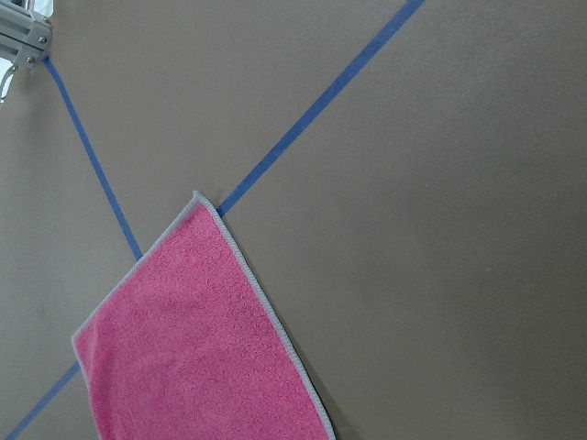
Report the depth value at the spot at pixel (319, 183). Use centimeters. 31.3 centimeters.
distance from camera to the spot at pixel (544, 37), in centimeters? 24.1 centimeters.
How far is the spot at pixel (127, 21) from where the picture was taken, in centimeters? 46.2 centimeters.
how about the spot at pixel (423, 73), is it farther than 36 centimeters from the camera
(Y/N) N.
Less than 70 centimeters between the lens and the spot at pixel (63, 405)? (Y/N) Y.
